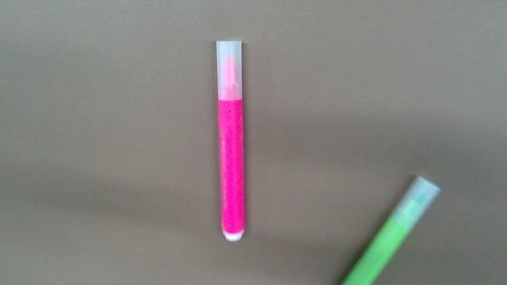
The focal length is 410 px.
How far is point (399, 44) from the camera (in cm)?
24.1
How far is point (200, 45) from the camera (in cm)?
24.9
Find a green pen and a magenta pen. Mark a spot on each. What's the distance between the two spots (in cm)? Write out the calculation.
Green pen: pixel (424, 191), depth ~ 26.6 cm
Magenta pen: pixel (228, 50), depth ~ 24.3 cm
Gap in the image plane ~ 15.4 cm
Depth gap = 26.6 - 24.3 = 2.3 cm
Total distance = sqrt(gap in the image plane**2 + depth gap**2) = sqrt(15.4**2 + 2.3**2) = 15.6 cm
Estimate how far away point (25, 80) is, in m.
0.264
